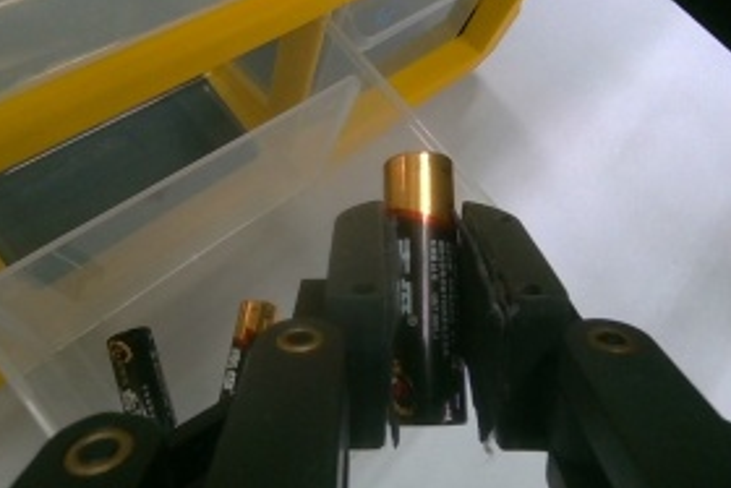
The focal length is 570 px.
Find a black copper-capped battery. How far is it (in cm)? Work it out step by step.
Position in the image: (426, 369)
Endpoints: (419, 152), (429, 423)
Size in pixels = √((429 − 419)² + (423 − 152)²) = 271 px
Actual size ≈ 4.2 cm
Depth = focal length × actual size / size in pixels = 570 × 4.2 / 271 = 8.8 cm
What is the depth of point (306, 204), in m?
0.258
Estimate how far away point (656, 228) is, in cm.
30.8
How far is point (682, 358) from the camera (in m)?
0.278
